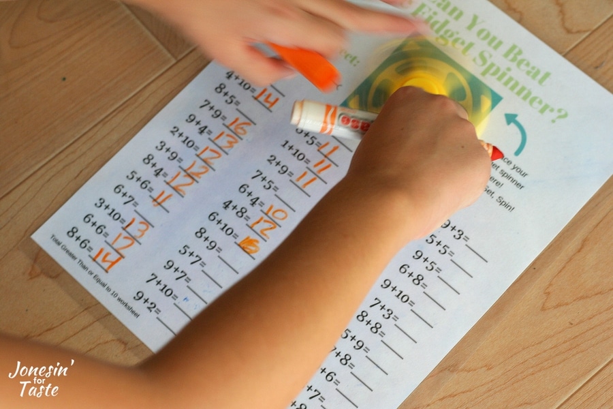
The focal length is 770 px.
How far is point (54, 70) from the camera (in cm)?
45.7
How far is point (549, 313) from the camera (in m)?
0.417
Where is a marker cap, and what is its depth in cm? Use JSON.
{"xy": [310, 66], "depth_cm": 40.8}
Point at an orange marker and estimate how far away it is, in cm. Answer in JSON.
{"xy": [347, 122], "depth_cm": 42.0}
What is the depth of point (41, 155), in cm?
45.0
